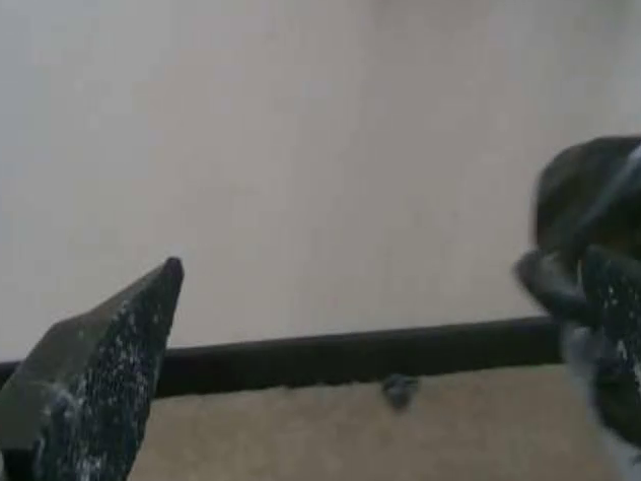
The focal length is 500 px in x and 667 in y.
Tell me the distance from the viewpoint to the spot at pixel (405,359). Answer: 626 millimeters.
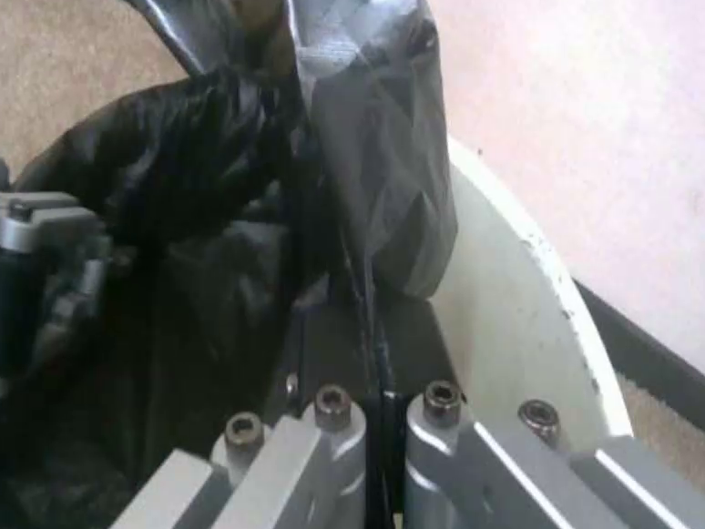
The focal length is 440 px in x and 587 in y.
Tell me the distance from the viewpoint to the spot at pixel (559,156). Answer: 467 millimeters.
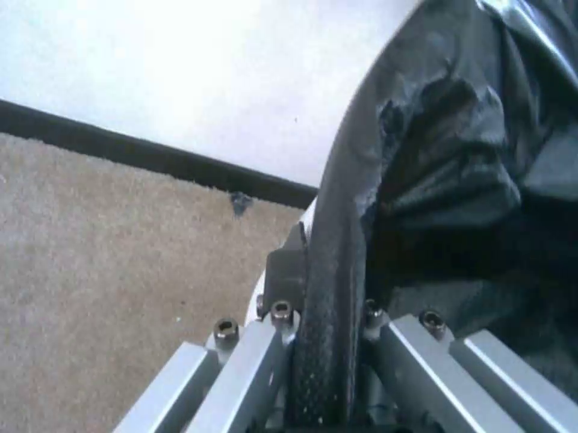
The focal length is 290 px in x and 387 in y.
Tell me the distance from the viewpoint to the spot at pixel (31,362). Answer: 387 millimeters.
